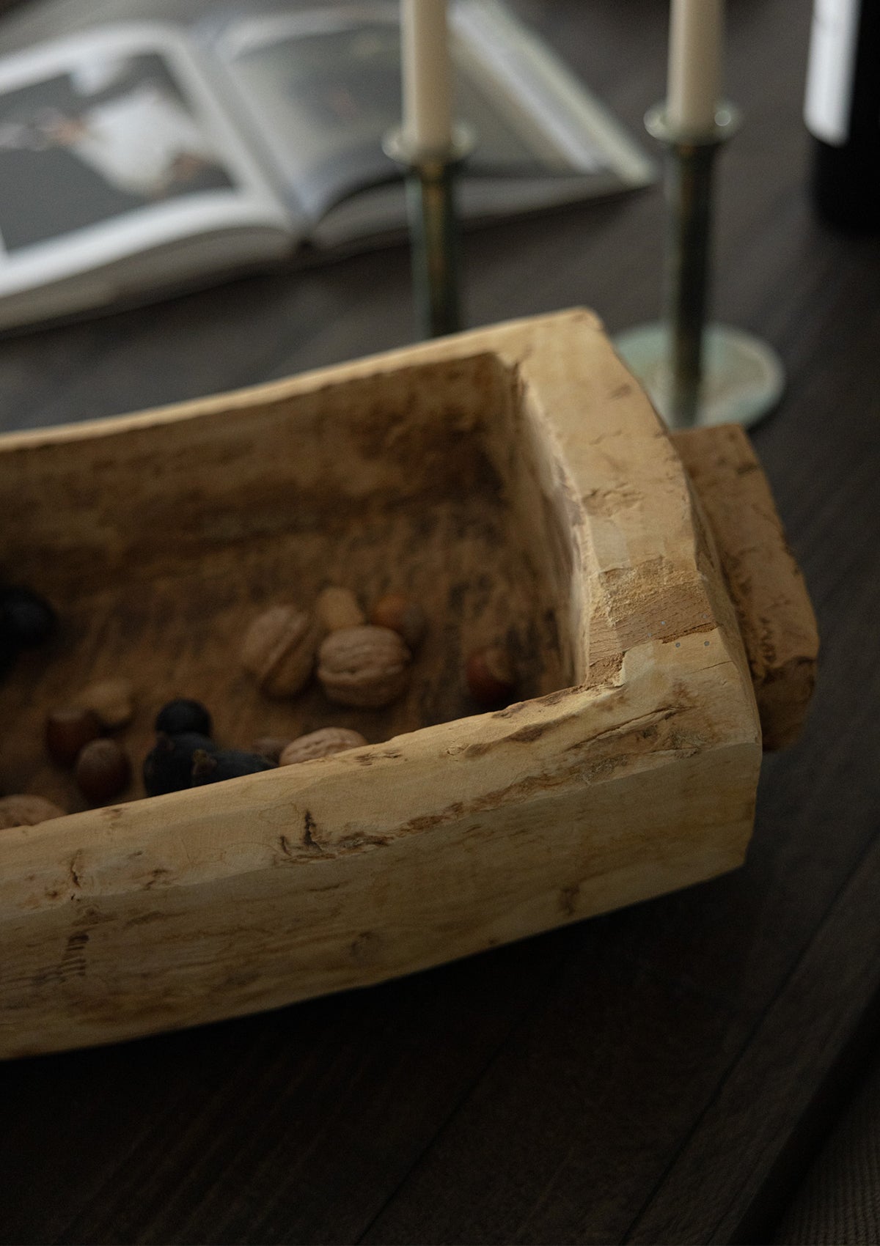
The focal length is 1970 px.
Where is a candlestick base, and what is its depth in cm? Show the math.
Pixel: (721, 374)
Opposite edges: (617, 350), (782, 390)
Size in the image = √((782 − 617)² + (390 − 350)²) = 170 px
Physical size ≈ 7.2 cm
Depth = focal length × physical size ÷ size in the image = 1970 × 7.2 ÷ 170 = 83.4 cm
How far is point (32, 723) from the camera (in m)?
0.669
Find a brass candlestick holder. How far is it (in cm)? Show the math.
Pixel: (683, 332)
Opposite edges: (664, 105), (708, 424)
Size in the image = √((708 − 664)² + (424 − 105)²) = 322 px
Physical size ≈ 13.5 cm
Depth = focal length × physical size ÷ size in the image = 1970 × 13.5 ÷ 322 = 82.6 cm
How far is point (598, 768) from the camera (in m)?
0.541
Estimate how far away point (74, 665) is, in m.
0.684
